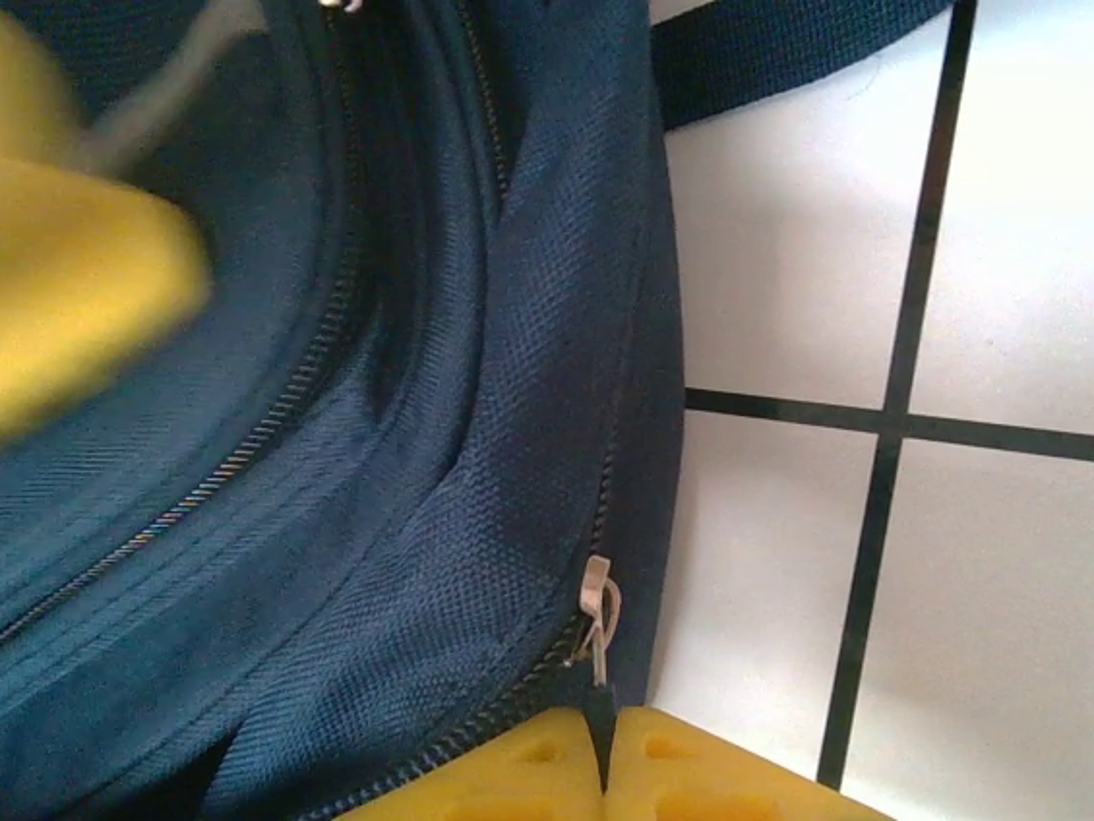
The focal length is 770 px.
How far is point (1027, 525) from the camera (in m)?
0.116
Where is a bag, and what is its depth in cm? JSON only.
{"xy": [273, 579], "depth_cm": 12.5}
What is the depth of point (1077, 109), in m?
0.121
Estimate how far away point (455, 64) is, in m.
0.126
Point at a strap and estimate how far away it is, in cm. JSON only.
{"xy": [730, 53], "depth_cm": 14.0}
